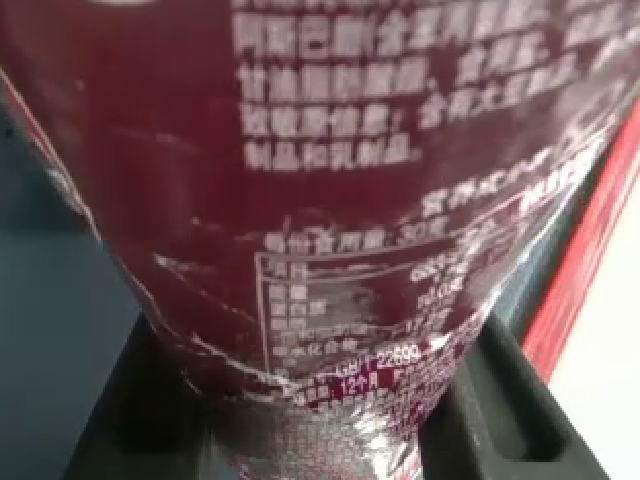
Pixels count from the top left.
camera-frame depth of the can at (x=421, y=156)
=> ~44 mm
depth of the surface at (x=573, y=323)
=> ~370 mm
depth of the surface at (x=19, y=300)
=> ~323 mm
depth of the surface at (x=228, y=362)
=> ~65 mm
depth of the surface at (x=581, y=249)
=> ~360 mm
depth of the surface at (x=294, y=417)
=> ~75 mm
